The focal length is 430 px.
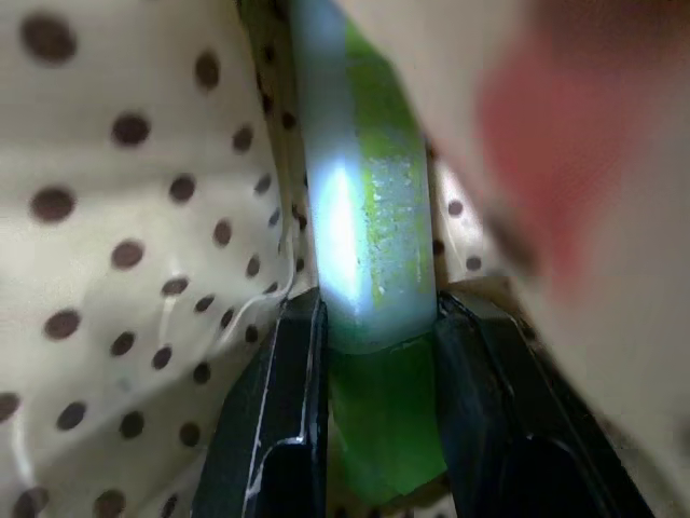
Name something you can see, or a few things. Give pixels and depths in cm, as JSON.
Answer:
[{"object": "green marker", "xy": [371, 281], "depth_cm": 8.4}]

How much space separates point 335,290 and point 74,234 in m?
0.046

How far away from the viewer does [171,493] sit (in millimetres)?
72

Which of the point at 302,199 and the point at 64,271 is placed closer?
the point at 64,271

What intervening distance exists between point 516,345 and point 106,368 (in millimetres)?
68

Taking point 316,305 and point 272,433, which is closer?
point 272,433

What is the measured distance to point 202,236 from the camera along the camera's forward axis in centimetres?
7.5

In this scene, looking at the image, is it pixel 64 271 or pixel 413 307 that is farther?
pixel 413 307

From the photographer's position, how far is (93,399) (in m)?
0.066

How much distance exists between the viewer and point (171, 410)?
0.076 meters

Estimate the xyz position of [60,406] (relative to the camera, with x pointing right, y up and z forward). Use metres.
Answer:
(-0.042, -0.022, 0.063)

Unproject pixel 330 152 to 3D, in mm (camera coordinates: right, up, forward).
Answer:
(-2, 20, 80)

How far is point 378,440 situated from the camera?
0.296 feet

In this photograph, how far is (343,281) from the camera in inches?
3.32

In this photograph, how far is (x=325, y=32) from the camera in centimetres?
7.6

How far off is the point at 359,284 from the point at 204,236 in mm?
30

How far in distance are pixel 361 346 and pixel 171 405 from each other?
1.46 inches

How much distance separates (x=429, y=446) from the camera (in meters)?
0.092
